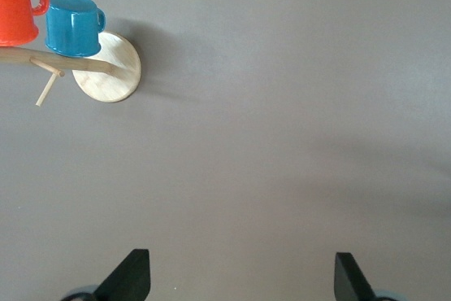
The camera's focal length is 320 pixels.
<question>Are your fingers closer to the blue cup or the orange mug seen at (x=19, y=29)?</question>
<answer>closer: the orange mug</answer>
